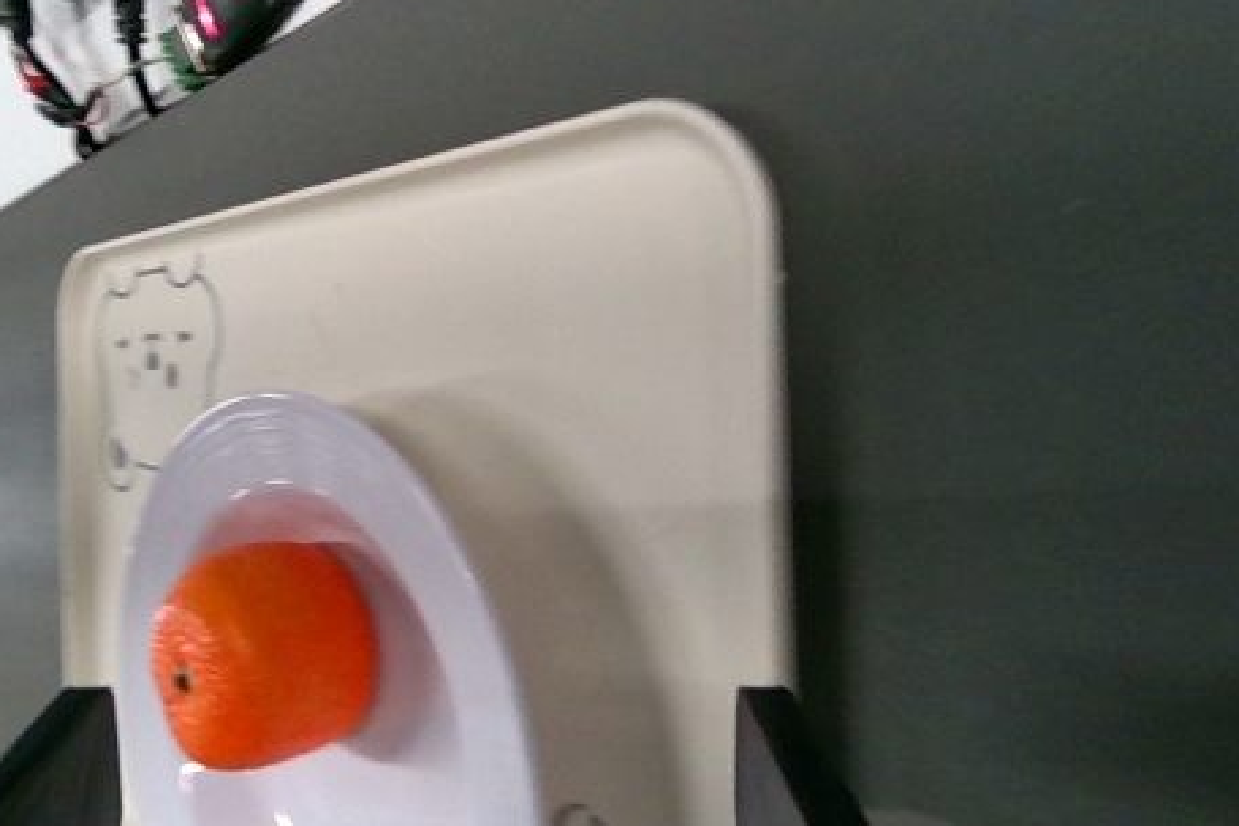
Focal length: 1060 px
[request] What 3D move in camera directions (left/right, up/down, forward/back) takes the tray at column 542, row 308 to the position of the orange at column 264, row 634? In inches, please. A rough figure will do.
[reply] 3 to the left, 4 down, 1 forward
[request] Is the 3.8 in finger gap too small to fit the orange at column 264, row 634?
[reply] no
